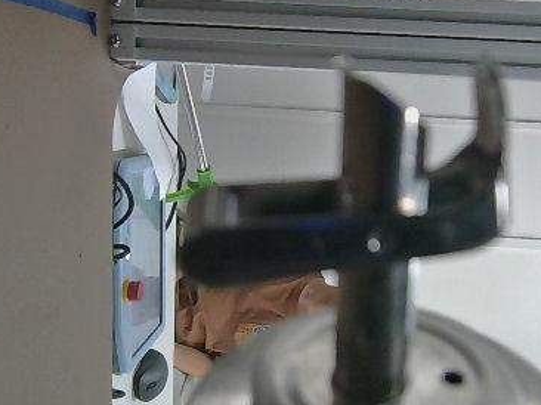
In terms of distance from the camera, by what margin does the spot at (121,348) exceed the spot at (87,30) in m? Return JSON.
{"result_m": 0.383}
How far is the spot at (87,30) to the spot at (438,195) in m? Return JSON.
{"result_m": 0.433}
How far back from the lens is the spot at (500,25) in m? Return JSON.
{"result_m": 0.539}
